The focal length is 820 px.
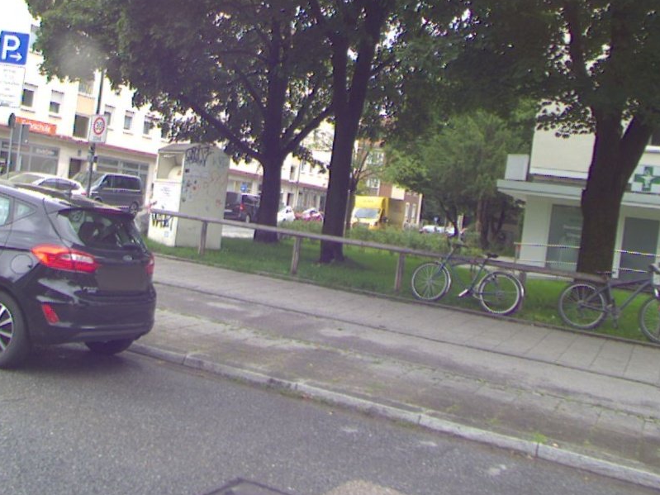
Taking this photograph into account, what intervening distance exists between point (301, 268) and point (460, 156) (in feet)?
88.5

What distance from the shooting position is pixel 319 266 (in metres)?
16.2

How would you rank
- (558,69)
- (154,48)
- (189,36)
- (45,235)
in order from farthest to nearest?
(154,48)
(189,36)
(558,69)
(45,235)

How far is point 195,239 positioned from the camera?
16.7m

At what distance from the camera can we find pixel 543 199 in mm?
27437

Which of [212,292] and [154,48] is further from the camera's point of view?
[154,48]

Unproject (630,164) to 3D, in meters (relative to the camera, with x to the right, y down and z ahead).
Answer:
(4.82, -1.34, 14.16)

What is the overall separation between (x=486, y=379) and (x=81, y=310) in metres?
4.36

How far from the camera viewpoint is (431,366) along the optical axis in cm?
897

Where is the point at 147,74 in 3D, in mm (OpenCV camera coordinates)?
(-4449, -4037, 19285)

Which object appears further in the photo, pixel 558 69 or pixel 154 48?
pixel 154 48

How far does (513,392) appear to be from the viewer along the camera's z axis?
27.3ft

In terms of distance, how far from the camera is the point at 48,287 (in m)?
6.19

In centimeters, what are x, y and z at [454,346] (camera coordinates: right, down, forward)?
(145, 113, 1023)

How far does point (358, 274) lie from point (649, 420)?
801cm

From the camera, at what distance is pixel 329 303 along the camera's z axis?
39.8 ft

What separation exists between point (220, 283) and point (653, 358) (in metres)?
6.02

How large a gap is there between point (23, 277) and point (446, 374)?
4547mm

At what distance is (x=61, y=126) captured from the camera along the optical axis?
1578 inches

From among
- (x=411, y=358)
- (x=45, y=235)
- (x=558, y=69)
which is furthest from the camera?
(x=558, y=69)

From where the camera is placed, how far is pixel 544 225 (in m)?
27.4

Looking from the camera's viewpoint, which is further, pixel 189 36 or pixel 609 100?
pixel 189 36

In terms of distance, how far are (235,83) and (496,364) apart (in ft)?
51.8
